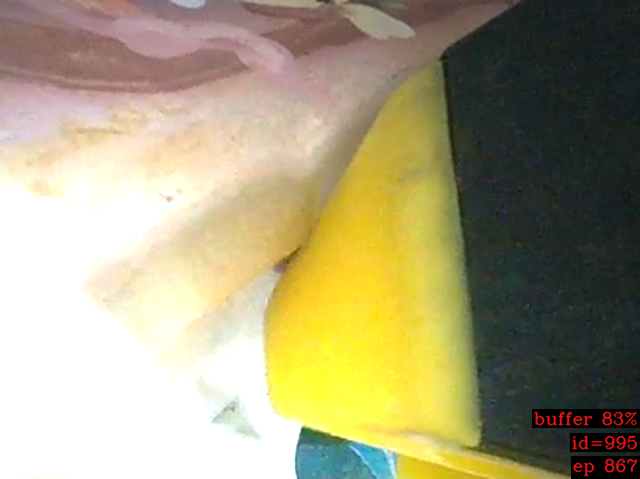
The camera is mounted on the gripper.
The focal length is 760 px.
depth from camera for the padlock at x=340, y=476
9.3 centimeters.

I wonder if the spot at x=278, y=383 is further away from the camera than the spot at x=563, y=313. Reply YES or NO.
YES.

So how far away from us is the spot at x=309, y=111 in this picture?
7.9 centimeters.

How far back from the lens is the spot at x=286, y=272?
8.6 centimeters.

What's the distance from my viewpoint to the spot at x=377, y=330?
6.7 centimeters.

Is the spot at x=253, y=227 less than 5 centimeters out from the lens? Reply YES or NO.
NO.

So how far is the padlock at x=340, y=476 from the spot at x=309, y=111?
4.5 centimeters.

